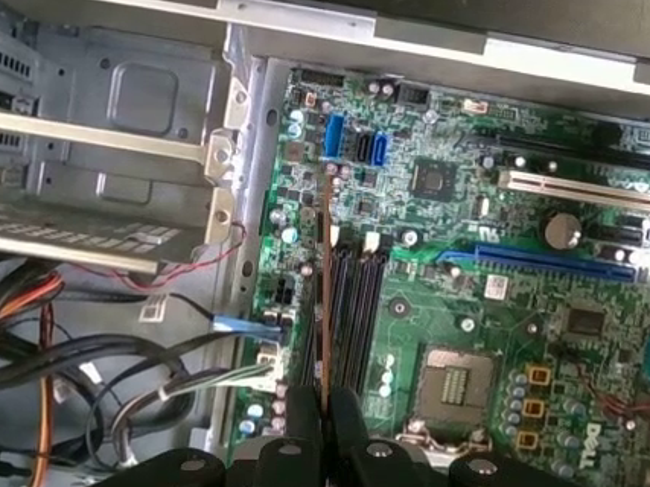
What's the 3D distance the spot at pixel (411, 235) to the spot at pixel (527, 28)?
17.0 centimetres
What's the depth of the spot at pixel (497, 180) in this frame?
33.1 centimetres
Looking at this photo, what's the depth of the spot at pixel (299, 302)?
32.6 centimetres
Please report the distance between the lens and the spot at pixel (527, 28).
16.8 centimetres
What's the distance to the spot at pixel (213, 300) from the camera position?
33.1 centimetres
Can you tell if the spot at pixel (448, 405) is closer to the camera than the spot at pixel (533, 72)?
no
